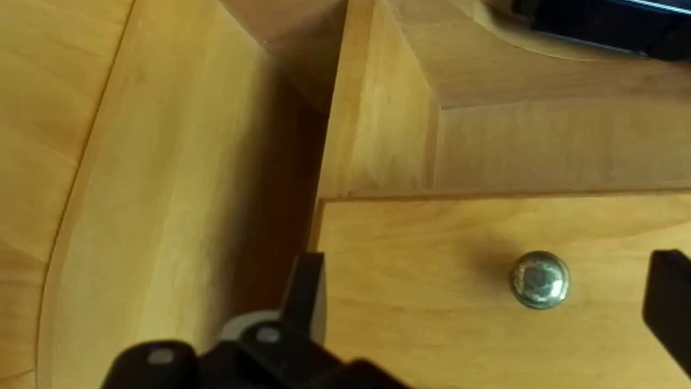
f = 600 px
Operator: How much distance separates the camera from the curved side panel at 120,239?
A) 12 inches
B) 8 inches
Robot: A
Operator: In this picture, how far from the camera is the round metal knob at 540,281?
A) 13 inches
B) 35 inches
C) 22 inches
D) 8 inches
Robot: D
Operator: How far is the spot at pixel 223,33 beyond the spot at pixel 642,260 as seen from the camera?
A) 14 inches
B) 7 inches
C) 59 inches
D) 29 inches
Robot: B
